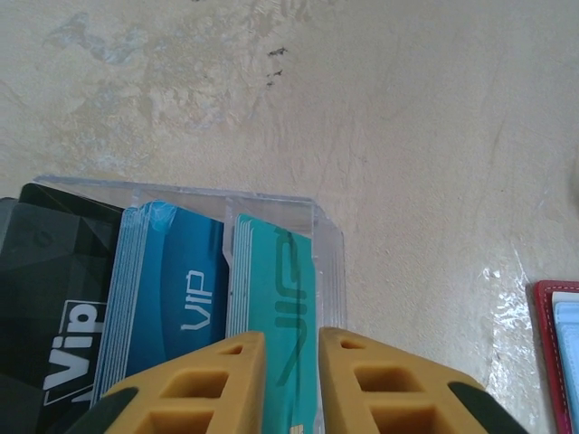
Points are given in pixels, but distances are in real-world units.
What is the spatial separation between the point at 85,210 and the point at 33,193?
0.62 inches

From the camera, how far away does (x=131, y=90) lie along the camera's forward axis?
20.9cm

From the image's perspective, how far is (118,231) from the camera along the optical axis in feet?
0.413

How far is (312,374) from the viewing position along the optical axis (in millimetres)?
136

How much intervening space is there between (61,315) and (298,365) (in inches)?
3.25

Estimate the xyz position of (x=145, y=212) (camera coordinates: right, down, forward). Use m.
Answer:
(-0.048, -0.001, 0.120)

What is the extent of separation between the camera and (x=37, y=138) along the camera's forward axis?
198 millimetres

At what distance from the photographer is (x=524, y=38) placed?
22.7 cm

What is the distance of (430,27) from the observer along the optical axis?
0.229m

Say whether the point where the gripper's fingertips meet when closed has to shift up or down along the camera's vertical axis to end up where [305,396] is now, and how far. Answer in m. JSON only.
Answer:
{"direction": "down", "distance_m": 0.034}

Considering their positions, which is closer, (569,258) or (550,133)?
(569,258)

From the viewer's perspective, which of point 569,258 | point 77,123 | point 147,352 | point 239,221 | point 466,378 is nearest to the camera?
point 466,378

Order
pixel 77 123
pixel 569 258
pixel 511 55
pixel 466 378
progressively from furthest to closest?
pixel 511 55, pixel 77 123, pixel 569 258, pixel 466 378

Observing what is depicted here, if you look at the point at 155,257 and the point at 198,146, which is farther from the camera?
the point at 198,146

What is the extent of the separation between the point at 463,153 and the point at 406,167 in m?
0.035

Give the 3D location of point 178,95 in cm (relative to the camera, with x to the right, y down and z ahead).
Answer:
(-6.4, -7.1, 20.9)

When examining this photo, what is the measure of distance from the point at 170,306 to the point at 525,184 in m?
0.192

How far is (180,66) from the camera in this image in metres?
0.216

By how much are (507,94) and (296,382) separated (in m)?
0.205

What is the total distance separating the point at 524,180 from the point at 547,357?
0.092m

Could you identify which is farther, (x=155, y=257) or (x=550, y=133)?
(x=550, y=133)

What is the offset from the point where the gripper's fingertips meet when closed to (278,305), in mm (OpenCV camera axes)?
(-4, 0, 39)

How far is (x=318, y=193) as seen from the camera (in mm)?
189

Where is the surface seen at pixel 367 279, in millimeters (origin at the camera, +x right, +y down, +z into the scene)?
(40, 32, 174)

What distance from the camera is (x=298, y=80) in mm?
213

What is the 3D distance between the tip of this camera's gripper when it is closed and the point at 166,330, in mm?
45

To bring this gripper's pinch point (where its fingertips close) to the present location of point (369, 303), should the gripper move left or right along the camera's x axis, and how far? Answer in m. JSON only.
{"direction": "right", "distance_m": 0.040}
